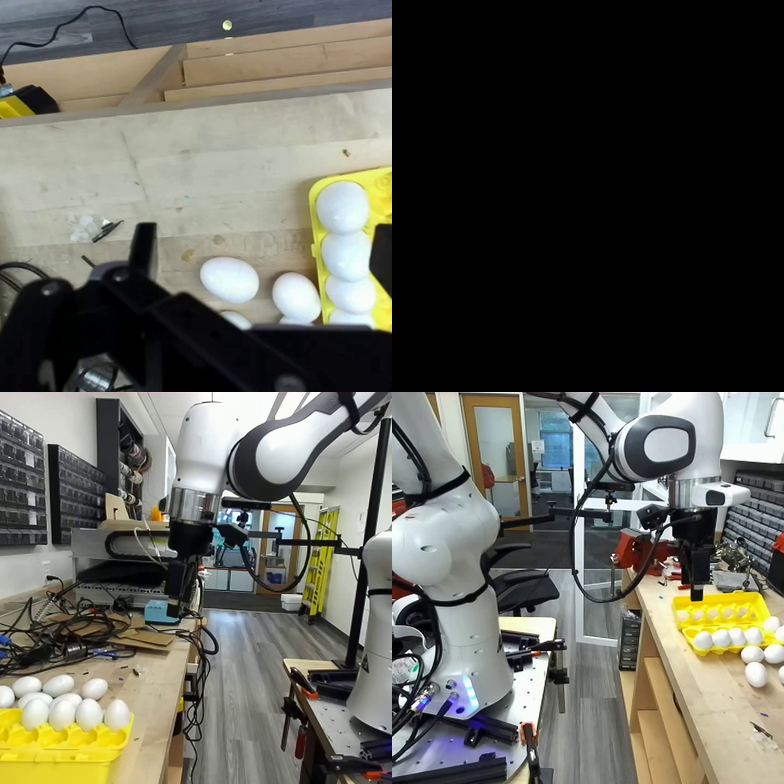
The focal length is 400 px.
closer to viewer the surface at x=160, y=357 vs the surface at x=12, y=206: The surface at x=160, y=357
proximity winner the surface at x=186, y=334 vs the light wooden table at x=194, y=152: The surface at x=186, y=334
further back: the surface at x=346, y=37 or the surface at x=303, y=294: The surface at x=346, y=37
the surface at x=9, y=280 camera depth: 451 mm
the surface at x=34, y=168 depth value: 400 mm
